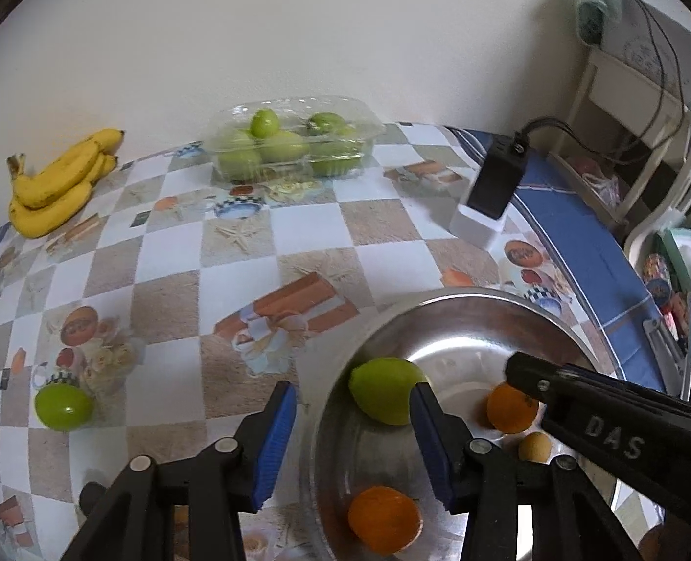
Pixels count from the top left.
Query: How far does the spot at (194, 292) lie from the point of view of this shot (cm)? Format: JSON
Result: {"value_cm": 22.0}
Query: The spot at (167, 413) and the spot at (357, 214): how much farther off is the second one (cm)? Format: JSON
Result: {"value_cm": 12.4}
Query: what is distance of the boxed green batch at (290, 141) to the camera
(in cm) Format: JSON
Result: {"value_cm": 26.7}
